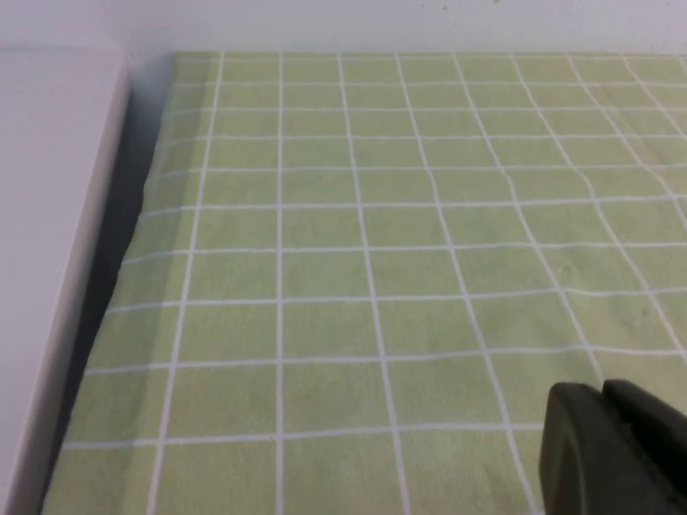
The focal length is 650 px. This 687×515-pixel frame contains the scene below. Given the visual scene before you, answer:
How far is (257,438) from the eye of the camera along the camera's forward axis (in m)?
0.281

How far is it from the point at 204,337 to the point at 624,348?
209 mm

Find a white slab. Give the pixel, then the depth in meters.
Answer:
(54, 269), 0.361 meters

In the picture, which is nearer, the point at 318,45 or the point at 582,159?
the point at 582,159

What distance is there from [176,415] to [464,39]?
441mm

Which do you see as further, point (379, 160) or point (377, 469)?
point (379, 160)

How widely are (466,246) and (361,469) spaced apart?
16.2cm

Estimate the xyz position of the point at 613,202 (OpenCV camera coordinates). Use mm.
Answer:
(176, -41, 419)

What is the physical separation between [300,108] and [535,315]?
10.17 inches

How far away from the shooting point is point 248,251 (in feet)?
1.227

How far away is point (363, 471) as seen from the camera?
0.887ft

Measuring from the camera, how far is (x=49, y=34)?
0.561 m

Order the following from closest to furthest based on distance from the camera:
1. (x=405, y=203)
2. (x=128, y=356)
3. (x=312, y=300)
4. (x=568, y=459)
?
(x=568, y=459), (x=128, y=356), (x=312, y=300), (x=405, y=203)

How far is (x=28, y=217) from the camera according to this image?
0.394m

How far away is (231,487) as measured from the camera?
0.264 meters

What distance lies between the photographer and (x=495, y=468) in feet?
0.894

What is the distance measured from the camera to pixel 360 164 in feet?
1.466

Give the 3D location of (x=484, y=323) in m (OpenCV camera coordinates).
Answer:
(0.075, 0.030, 0.335)
